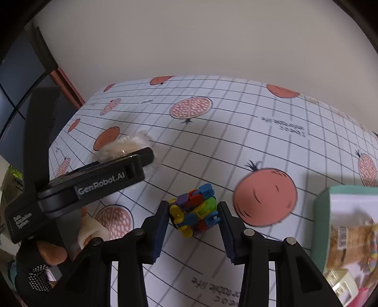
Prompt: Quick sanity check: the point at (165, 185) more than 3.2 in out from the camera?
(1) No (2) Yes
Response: 2

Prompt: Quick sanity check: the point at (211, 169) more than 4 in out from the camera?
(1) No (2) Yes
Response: 2

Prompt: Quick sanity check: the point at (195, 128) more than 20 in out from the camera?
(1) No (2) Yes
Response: 1

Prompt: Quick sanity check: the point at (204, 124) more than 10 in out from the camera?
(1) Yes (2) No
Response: 2

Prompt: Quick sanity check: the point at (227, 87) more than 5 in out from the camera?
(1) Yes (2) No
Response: 1

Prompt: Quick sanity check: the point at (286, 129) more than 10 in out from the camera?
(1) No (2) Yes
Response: 1

